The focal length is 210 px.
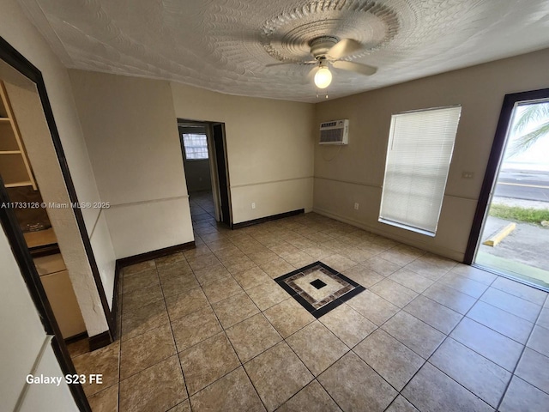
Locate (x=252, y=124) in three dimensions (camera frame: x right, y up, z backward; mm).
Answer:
(-394, 1475, -3783)

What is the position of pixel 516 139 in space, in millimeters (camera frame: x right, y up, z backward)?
(2633, 722, -2283)

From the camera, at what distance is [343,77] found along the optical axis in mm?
2670

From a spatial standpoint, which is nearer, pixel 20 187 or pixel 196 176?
pixel 20 187

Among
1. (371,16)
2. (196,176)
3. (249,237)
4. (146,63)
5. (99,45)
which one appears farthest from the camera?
(196,176)

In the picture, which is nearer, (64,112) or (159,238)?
(64,112)

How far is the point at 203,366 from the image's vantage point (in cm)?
157

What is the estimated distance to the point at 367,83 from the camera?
298cm

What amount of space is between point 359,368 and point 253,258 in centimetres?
181

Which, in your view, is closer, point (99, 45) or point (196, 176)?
point (99, 45)

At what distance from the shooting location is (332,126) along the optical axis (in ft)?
13.1

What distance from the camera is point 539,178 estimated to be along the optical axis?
240 centimetres

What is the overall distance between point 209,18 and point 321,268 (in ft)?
8.79

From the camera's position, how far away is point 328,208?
462cm

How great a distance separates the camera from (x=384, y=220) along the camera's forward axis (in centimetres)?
362

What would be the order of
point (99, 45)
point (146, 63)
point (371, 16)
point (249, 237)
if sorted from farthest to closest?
point (249, 237)
point (146, 63)
point (99, 45)
point (371, 16)

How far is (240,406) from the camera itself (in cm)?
132

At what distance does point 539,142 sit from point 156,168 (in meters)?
4.41

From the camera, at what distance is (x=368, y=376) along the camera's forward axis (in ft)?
4.84

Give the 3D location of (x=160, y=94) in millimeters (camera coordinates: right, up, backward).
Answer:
(-1453, 1421, -2688)

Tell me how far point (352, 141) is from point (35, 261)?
13.8ft

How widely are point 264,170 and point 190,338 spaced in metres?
3.02

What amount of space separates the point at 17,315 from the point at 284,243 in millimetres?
2945
